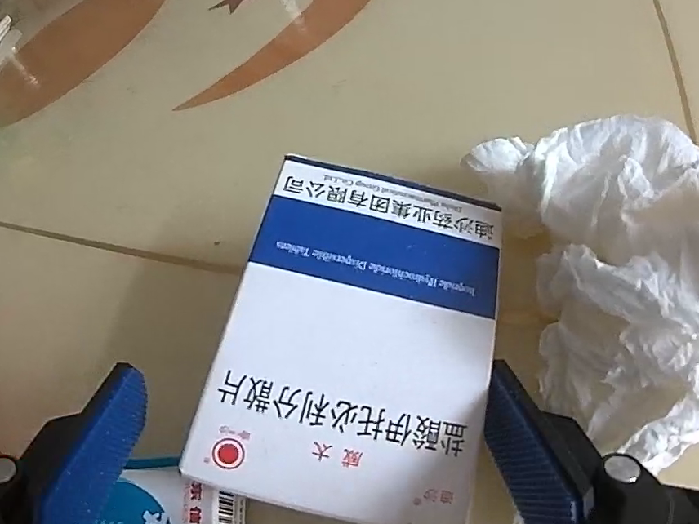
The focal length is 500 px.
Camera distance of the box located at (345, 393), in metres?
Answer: about 0.102 metres
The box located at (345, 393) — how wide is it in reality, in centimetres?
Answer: about 6.0 centimetres
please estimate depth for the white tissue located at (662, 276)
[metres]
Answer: about 0.081 metres
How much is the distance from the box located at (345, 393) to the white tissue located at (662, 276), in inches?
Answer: about 2.8 inches
